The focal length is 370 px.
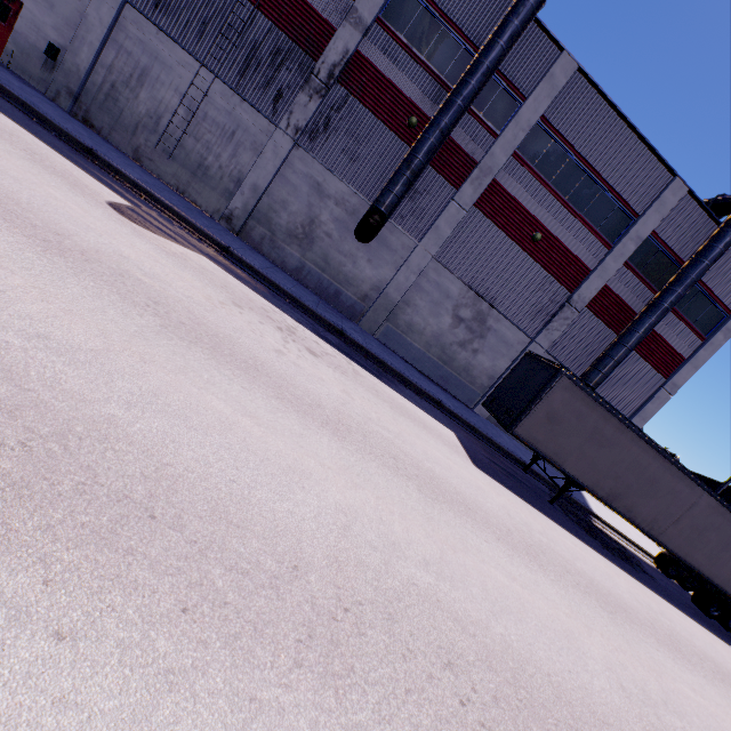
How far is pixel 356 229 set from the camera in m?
16.5

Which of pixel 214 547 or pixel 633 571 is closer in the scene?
pixel 214 547

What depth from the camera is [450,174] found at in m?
17.0

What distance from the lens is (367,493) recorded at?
17.1ft

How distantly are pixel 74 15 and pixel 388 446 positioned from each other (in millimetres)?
20845

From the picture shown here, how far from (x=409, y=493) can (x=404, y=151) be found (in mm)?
15888

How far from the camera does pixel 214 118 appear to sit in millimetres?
15781

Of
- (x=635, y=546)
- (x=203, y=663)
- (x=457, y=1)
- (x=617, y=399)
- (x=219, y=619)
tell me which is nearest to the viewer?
(x=203, y=663)

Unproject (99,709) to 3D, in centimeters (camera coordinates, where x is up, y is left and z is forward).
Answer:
(-166, 128, 176)

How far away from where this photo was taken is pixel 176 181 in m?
16.4

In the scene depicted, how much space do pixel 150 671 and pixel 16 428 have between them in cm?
194

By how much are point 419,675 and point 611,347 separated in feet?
64.5

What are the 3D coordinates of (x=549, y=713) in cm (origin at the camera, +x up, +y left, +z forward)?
(-365, -194, 384)

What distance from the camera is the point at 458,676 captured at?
344 cm

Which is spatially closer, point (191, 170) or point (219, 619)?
point (219, 619)

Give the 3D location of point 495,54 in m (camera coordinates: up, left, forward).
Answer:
(12.08, -5.03, 14.19)

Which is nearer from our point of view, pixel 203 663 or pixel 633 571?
pixel 203 663

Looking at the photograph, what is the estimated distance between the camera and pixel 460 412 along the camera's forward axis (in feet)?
53.3

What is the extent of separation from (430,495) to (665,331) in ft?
67.5

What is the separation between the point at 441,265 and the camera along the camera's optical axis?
59.6ft

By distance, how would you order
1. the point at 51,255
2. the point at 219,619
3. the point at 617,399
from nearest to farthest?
the point at 219,619, the point at 51,255, the point at 617,399

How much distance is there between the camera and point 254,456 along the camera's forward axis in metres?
4.23

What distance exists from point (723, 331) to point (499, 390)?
609 inches
